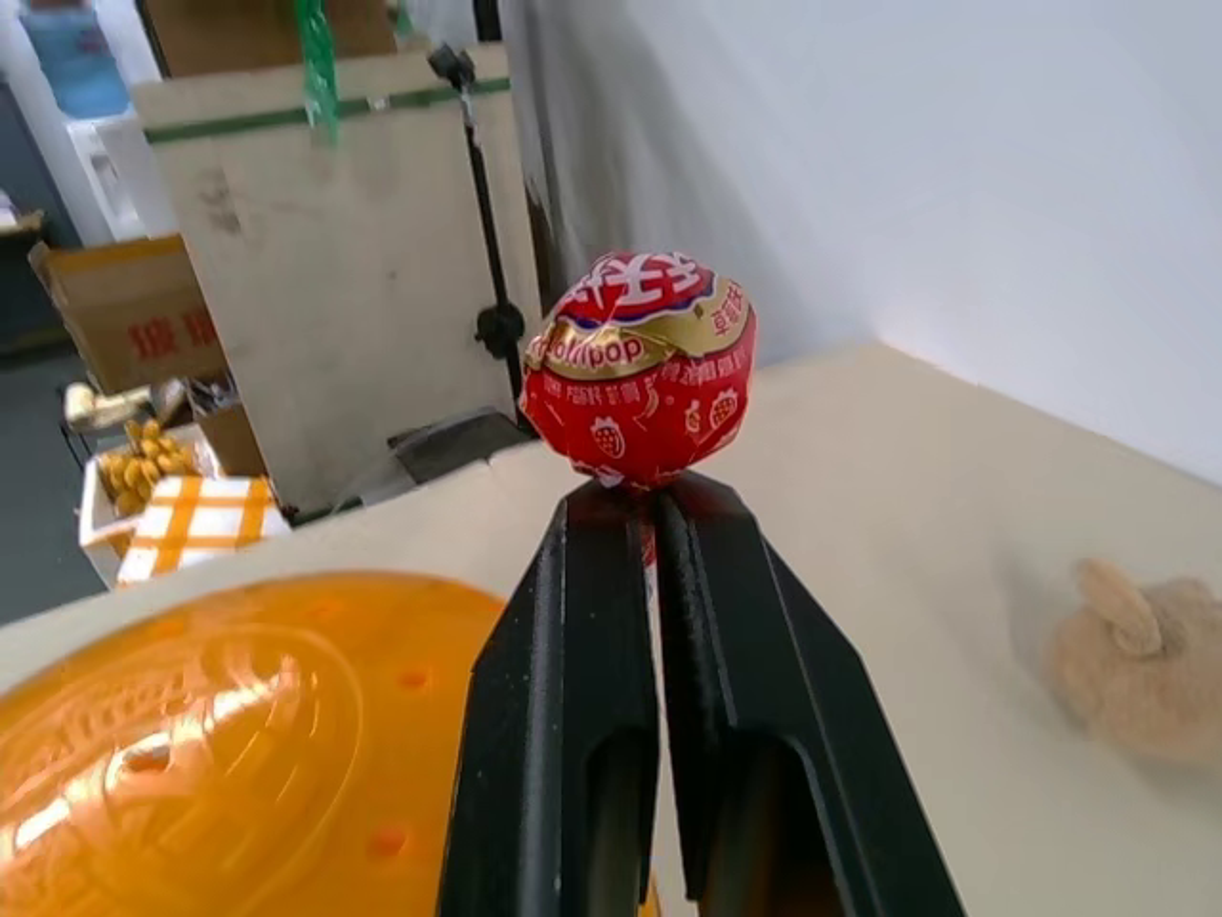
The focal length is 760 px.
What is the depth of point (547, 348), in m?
0.090
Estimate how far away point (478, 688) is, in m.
0.066
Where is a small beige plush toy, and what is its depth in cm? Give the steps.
Pixel: (1135, 660)
Edges: (1126, 747), (1159, 585)
Span in the image = √((1159 - 1126)² + (747 - 585)²) = 165 px
Real span ≈ 7.1 cm
Depth = focal length · real span / span in the image = 760 · 7.1 / 165 = 32.7 cm
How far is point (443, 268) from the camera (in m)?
0.981
